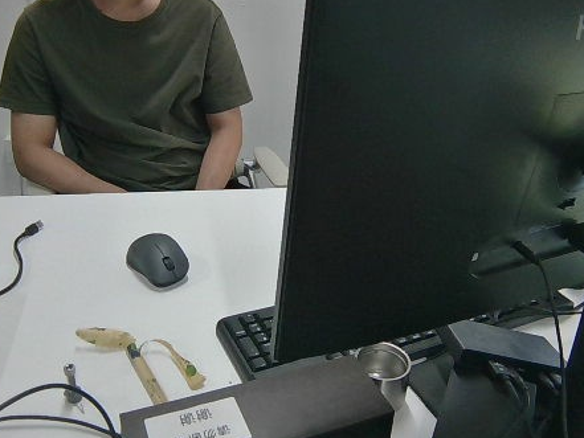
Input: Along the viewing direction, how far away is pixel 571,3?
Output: 0.424 m
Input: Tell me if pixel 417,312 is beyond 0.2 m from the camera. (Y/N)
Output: Y
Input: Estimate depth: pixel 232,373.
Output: 0.677 m
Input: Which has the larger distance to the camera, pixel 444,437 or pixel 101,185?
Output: pixel 101,185
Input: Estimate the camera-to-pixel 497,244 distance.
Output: 0.525 m
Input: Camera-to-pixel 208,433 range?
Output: 0.518 m
